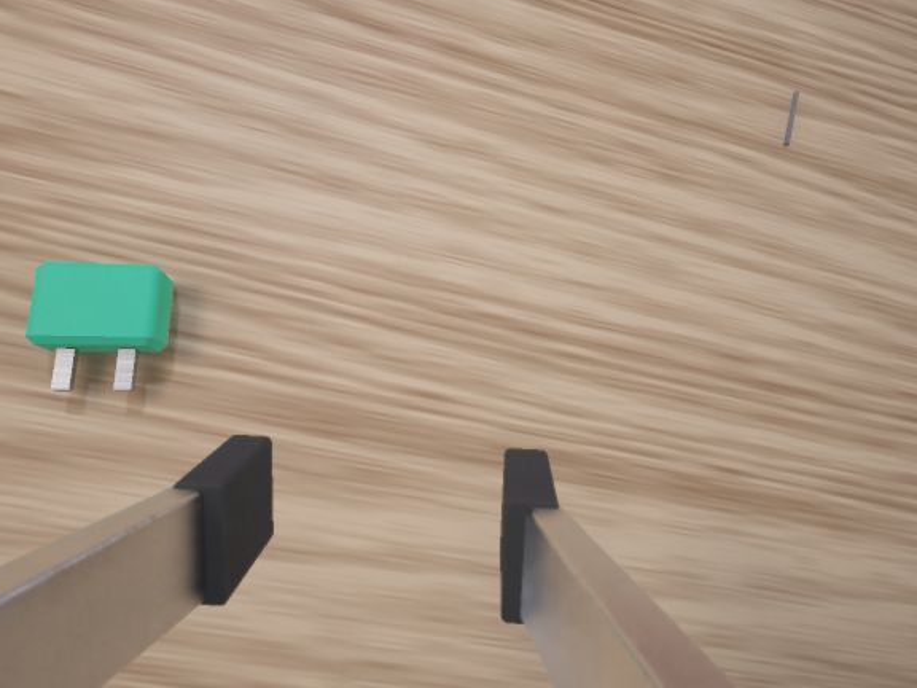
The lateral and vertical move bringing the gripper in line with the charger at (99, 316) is 129mm left and 25mm up.
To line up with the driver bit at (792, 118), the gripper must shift right.
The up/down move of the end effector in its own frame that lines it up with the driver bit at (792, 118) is 121mm up.
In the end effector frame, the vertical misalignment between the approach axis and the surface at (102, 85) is 124mm up.
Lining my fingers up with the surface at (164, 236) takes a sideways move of 123mm left.
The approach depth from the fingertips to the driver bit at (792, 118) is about 243mm.
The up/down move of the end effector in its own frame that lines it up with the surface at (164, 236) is 55mm up.
